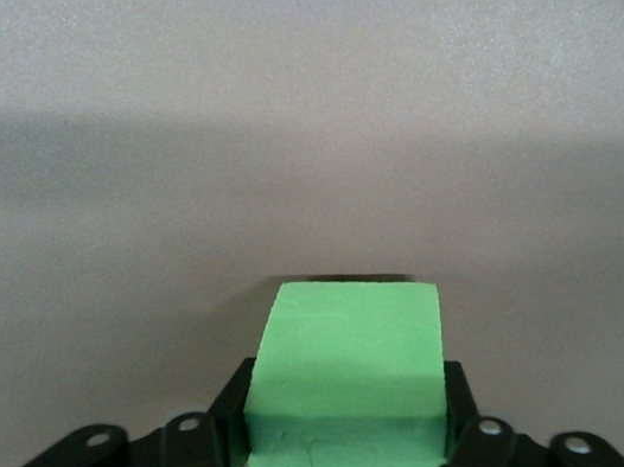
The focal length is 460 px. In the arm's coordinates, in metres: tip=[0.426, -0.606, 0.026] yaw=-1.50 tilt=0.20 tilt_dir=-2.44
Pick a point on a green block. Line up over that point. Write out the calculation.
Green block: at (346, 403)
Where the gripper would land: (352, 395)
Offset right in the picture ≈ -0.003 m
Offset up in the picture ≈ 0.020 m
Picture right, in the arm's axes = (cos(yaw), sin(yaw)) = (cos(-1.50), sin(-1.50)) = (0.071, -0.997)
Picture up, in the arm's axes = (-sin(yaw), cos(yaw)) = (0.997, 0.071)
Move = offset right · picture right + offset up · picture up = -0.003 · (0.071, -0.997) + 0.020 · (0.997, 0.071) = (0.020, 0.004) m
New position = tip + move = (0.426, -0.606) + (0.020, 0.004) = (0.446, -0.602) m
Distance to move = √(0.020² + 0.004²) = 0.02040 m
Lined up before the move (within 0.02 m)? 0.02040 ≥ 0.02, so no
